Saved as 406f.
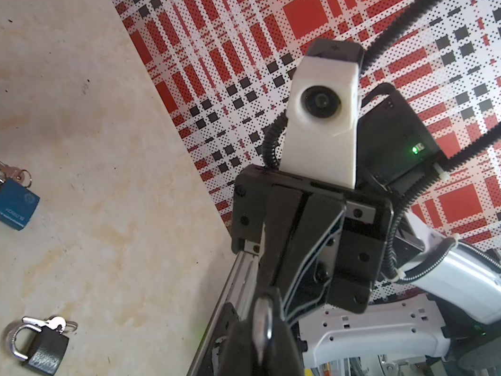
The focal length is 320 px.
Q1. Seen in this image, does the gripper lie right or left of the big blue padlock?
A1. right

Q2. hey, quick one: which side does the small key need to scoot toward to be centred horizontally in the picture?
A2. right

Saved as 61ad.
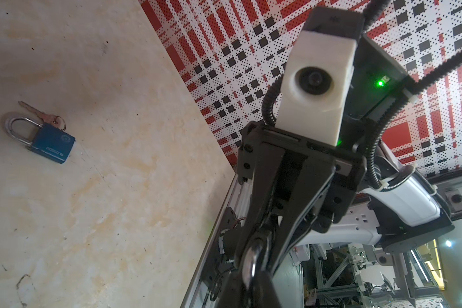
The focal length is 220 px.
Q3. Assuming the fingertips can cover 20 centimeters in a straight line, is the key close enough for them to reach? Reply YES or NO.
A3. NO.

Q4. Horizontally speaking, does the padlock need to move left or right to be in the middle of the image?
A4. right

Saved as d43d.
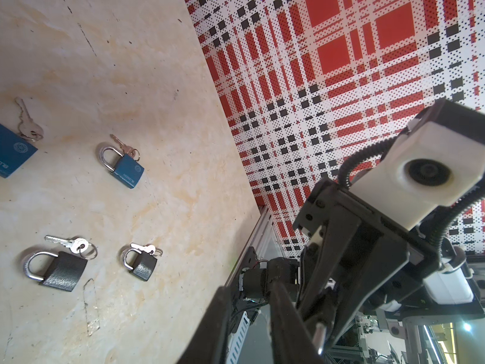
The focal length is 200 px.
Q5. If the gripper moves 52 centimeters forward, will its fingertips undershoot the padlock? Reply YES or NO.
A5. NO.

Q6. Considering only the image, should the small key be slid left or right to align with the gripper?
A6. right

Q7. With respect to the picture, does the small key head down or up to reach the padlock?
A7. up

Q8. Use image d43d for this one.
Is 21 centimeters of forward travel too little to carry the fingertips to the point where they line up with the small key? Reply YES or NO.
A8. NO.

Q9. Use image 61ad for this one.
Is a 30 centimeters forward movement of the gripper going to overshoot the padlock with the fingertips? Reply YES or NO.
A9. YES.

